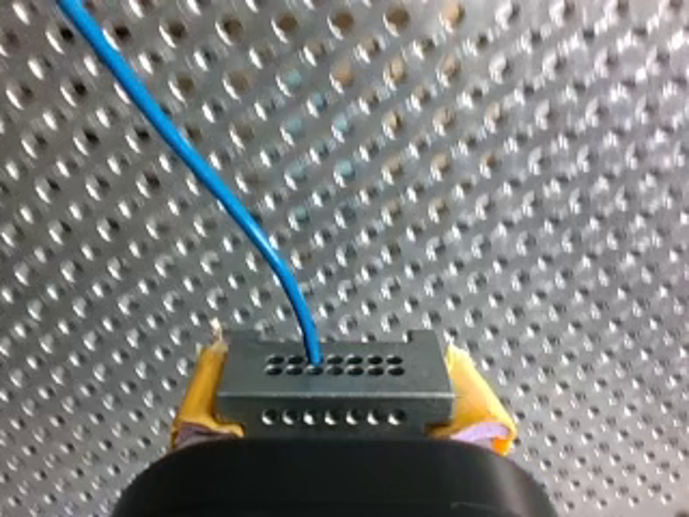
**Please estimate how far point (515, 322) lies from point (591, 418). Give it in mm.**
Close to 86 millimeters.

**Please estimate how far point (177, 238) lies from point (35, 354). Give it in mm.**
Close to 97 millimeters.

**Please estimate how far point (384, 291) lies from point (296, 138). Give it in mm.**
Close to 86 millimeters.

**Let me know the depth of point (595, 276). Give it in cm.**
I'd say 30.6 centimeters.

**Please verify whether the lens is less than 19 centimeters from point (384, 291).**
no

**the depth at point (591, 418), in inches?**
Around 14.0 inches.

